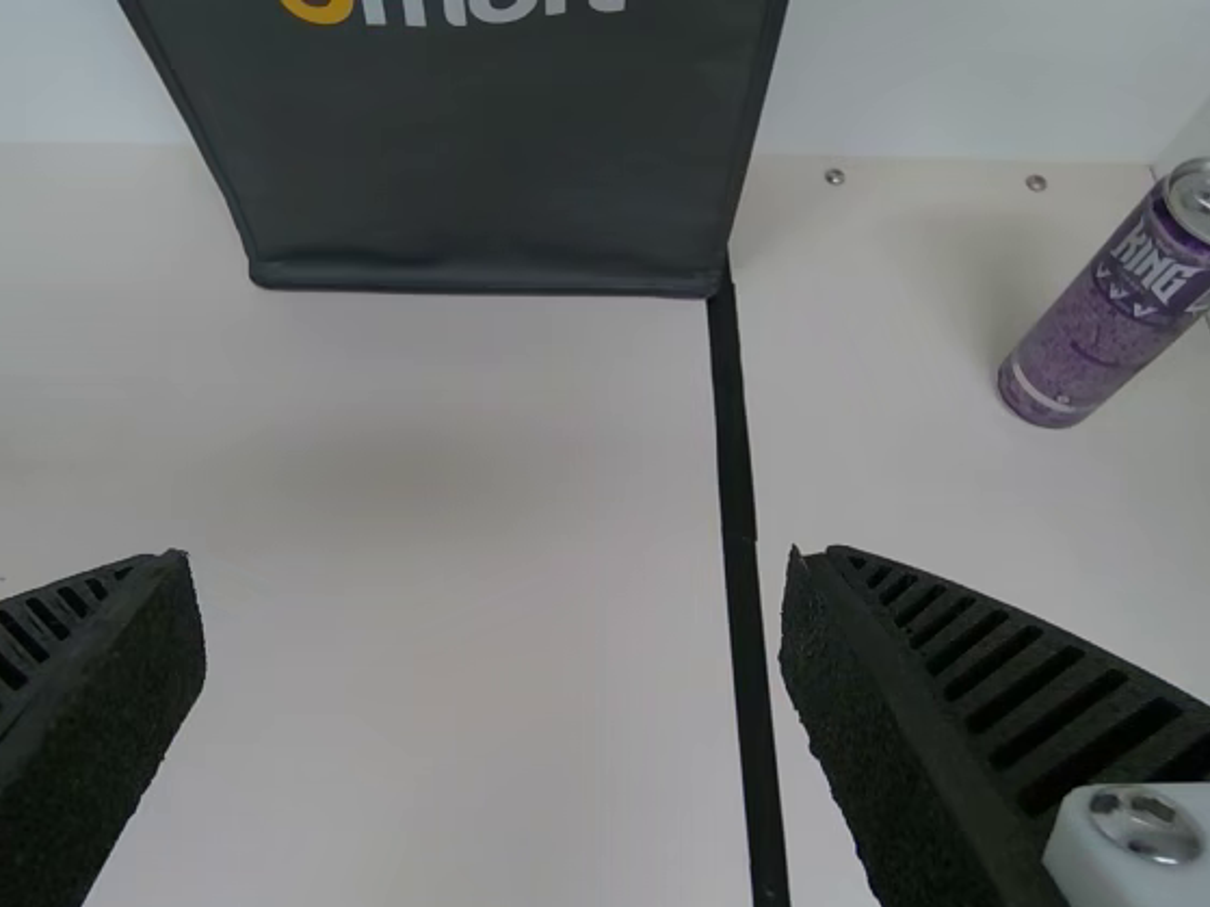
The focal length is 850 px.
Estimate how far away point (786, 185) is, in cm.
57.9
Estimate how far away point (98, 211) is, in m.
0.563
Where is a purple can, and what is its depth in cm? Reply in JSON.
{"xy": [1118, 314], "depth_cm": 41.6}
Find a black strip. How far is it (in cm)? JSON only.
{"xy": [747, 607], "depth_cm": 45.5}
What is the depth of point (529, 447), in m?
0.493
